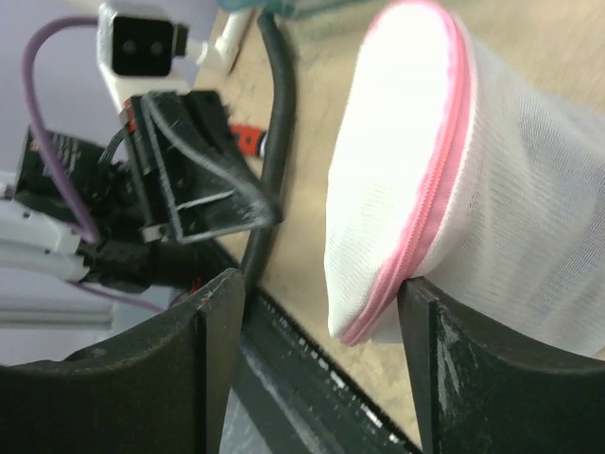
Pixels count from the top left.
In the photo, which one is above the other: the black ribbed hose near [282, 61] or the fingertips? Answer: the black ribbed hose near [282, 61]
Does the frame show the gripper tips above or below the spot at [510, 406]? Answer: above
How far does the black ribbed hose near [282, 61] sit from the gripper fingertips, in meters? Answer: around 0.391 meters
